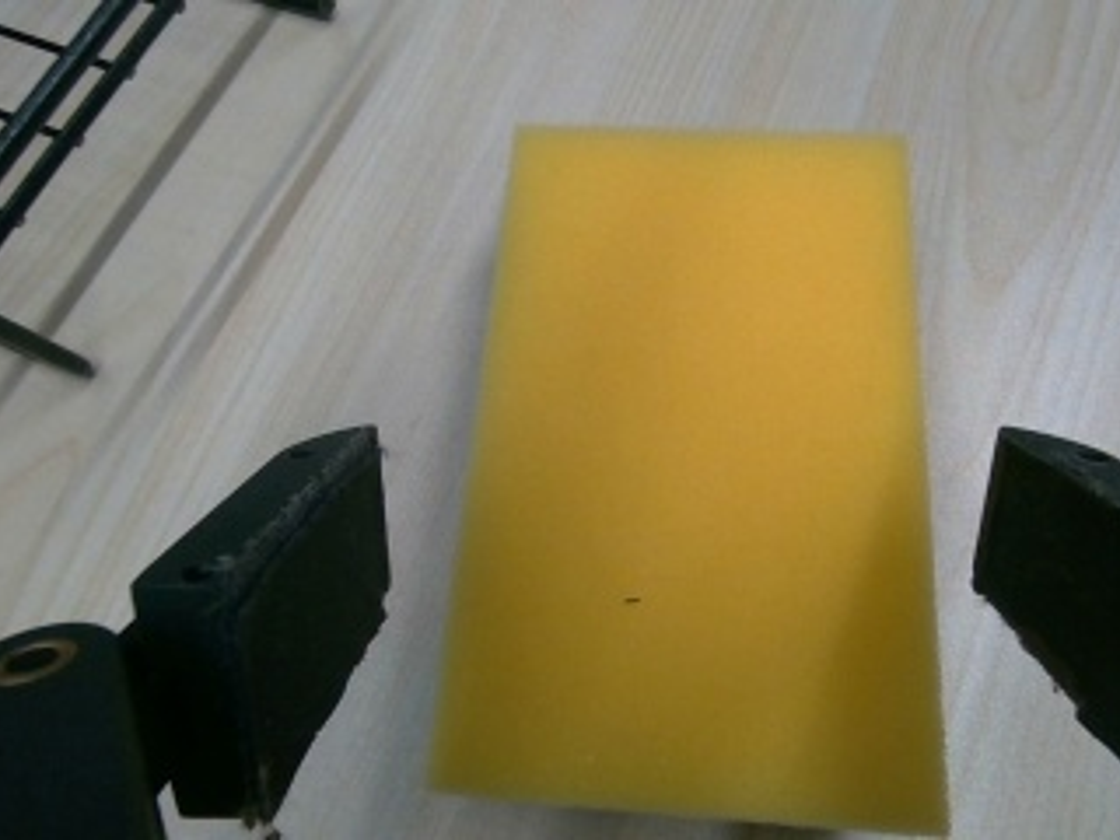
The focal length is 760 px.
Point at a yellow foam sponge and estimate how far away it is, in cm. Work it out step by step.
Location: (691, 635)
Endpoints: (475, 459), (926, 487)
Span in pixels = sqrt((926 - 475)^2 + (487 - 459)^2) = 452 px
Actual span: about 6.7 cm
Distance from the camera = focal length * actual span / span in pixels = 760 * 6.7 / 452 = 11.3 cm
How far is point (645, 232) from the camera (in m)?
0.126
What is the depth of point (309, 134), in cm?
17.9
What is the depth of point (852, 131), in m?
0.172
